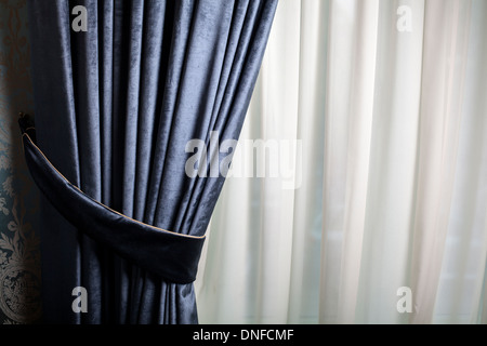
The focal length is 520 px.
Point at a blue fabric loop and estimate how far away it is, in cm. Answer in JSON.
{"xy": [116, 225], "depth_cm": 88.3}
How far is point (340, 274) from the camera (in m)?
1.010
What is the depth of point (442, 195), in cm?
100.7
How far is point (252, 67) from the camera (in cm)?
89.0
